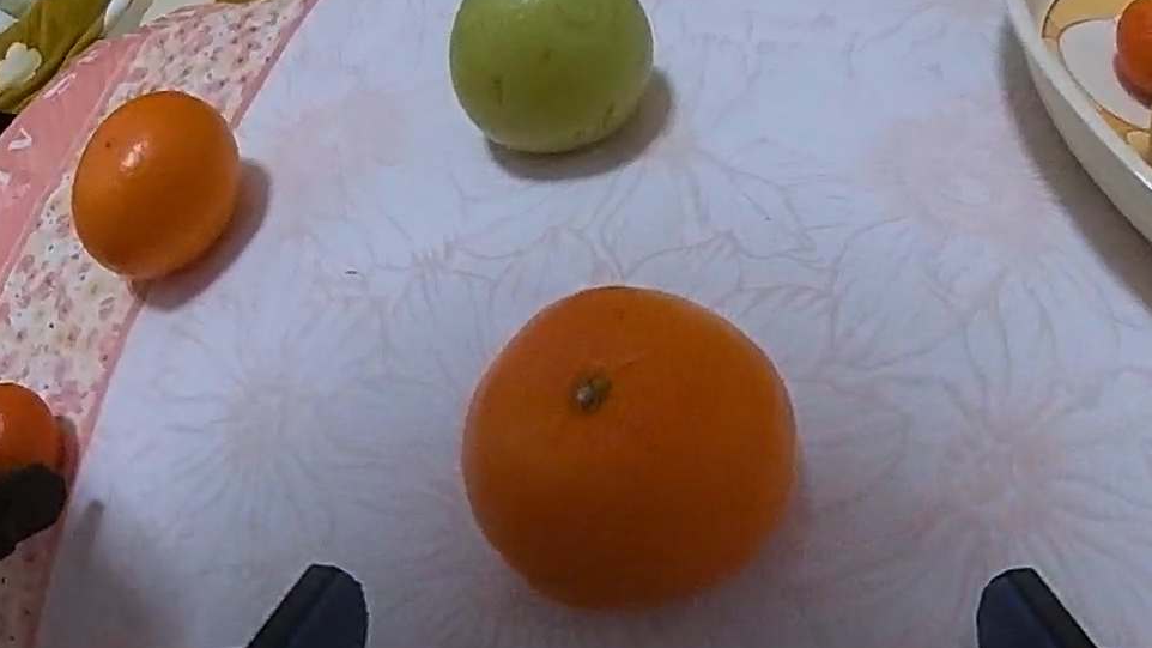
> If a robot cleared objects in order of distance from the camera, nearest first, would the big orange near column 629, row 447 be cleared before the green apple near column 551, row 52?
yes
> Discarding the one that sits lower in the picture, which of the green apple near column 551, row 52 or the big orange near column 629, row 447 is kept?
the green apple
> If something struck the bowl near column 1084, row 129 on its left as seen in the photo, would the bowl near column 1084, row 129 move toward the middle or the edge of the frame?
the edge
